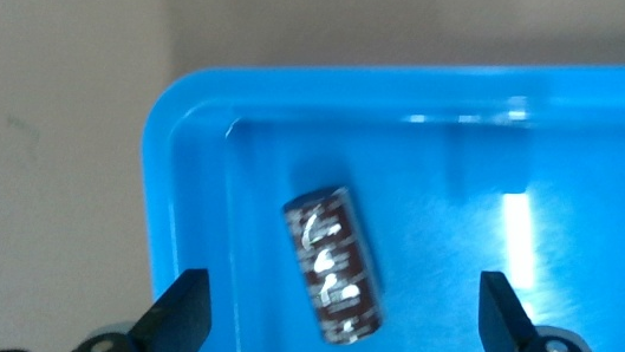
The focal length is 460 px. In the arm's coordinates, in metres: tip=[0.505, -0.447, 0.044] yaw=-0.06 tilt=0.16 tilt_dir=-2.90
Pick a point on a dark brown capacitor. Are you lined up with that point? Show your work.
Dark brown capacitor: at (333, 262)
Going straight down, the gripper lands at: (361, 255)
Gap right in the picture ≈ -0.011 m
Gap up in the picture ≈ -0.002 m
Picture right, in the arm's axes = (cos(yaw), sin(yaw)) = (cos(-0.06), sin(-0.06)) = (0.998, -0.060)
Picture up, in the arm's axes = (-sin(yaw), cos(yaw)) = (0.060, 0.998)
Move = gap right × picture right + gap up × picture up = -0.011 × (0.998, -0.060) + (-0.002) × (0.060, 0.998) = (-0.011, -0.001) m
New position = tip + move = (0.505, -0.447) + (-0.011, -0.001) = (0.494, -0.448) m
Length of the move = √((-0.011)² + (-0.001)²) = 0.011 m
Lined up (within 0.02 m)? 0.011 < 0.02, so yes
